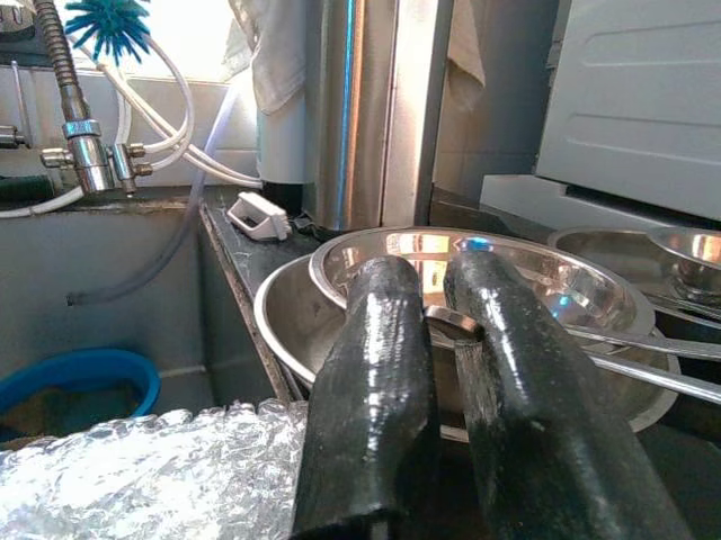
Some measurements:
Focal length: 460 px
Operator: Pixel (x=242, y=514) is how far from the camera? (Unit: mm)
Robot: 109 millimetres
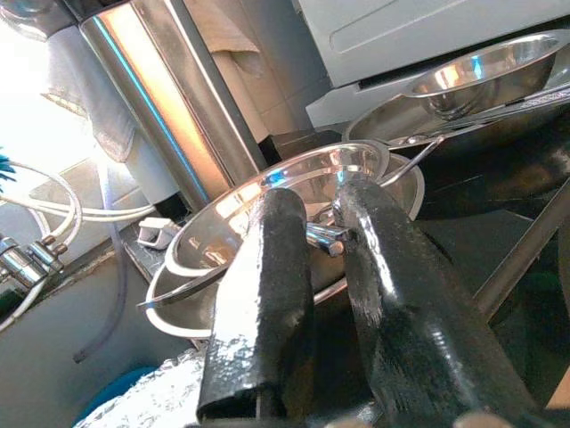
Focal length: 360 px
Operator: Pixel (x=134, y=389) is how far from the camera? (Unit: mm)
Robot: 162 millimetres
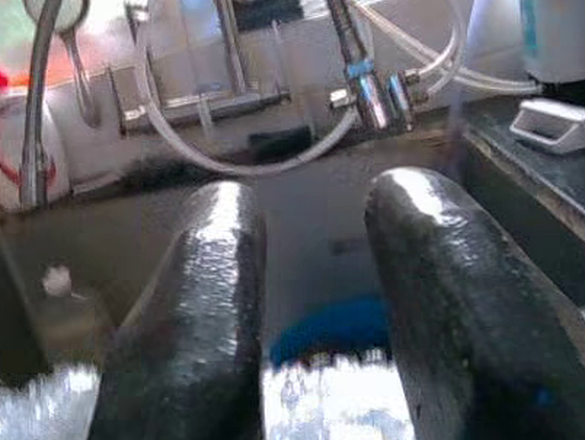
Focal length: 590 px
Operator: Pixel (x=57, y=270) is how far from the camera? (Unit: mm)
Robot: 607 millimetres
